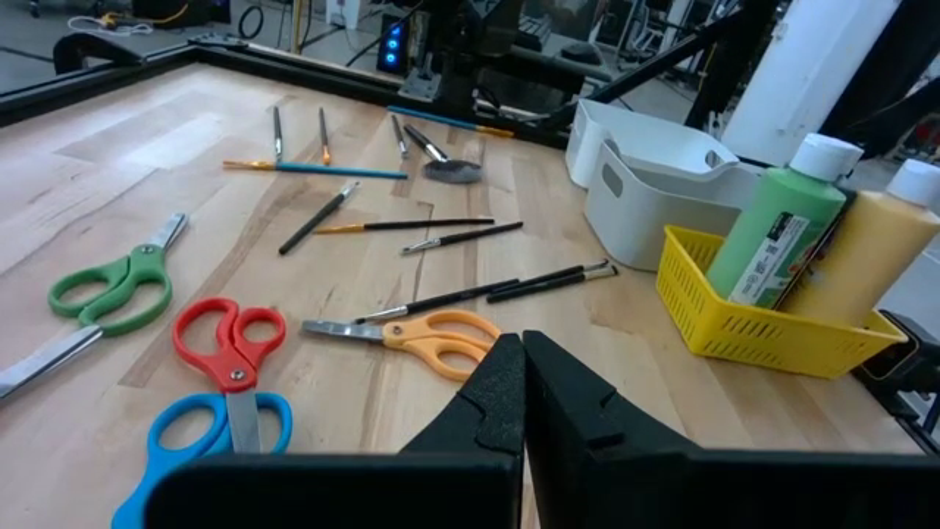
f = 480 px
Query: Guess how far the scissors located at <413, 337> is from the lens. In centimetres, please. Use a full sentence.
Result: The scissors located at <413, 337> is at a depth of 29.2 cm.
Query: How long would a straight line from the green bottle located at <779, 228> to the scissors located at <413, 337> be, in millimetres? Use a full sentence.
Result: The scissors located at <413, 337> lies at a distance from the green bottle located at <779, 228> of about 245 mm.
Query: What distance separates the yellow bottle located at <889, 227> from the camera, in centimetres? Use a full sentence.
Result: In camera coordinates, the yellow bottle located at <889, 227> has a depth of 29.8 cm.
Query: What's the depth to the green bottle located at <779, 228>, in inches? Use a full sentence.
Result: In camera coordinates, the green bottle located at <779, 228> has a depth of 12.1 in.
